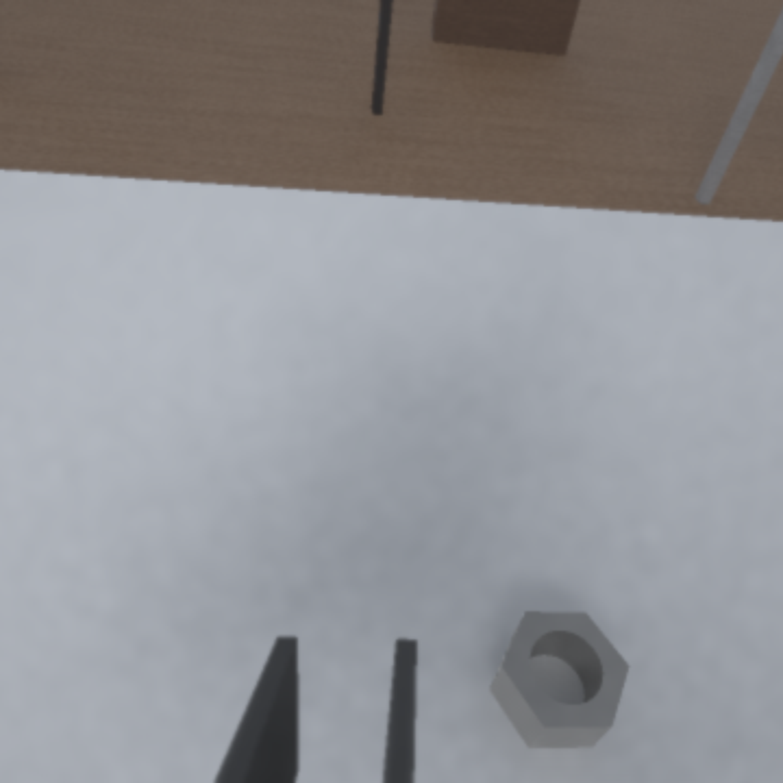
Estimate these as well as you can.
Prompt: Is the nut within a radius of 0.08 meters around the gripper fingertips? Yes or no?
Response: No

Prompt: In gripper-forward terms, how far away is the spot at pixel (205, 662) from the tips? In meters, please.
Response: 0.094 meters

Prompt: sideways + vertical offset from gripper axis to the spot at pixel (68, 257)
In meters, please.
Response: Left by 0.148 meters, up by 0.071 meters

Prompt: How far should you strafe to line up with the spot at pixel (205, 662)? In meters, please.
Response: Left by 0.052 meters

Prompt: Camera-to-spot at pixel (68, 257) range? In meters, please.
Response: 0.308 meters

